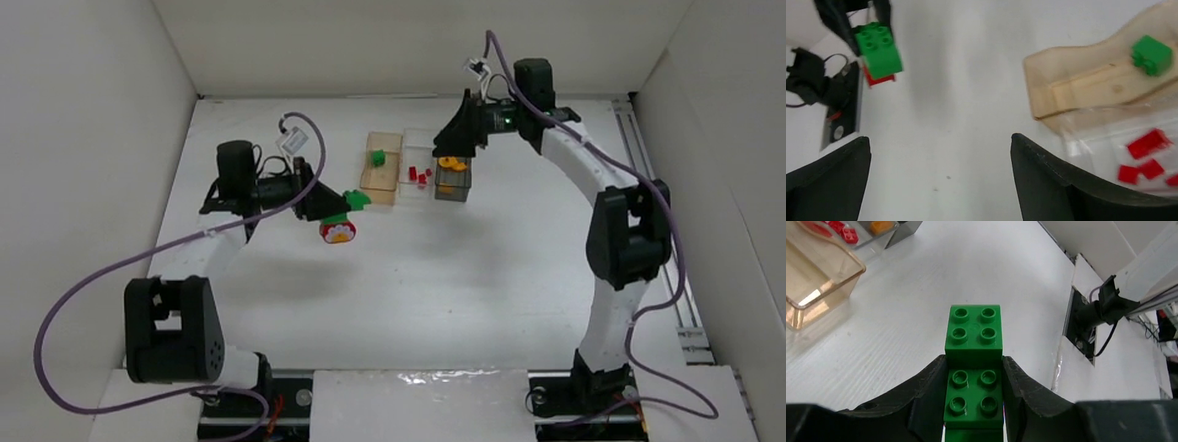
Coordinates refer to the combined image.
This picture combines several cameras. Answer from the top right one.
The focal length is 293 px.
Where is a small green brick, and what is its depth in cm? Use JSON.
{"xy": [1151, 54], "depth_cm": 28.6}
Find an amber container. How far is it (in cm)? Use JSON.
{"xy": [1045, 72], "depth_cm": 35.8}
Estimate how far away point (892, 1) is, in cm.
73.1
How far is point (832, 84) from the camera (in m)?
0.62
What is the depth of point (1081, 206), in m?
0.07
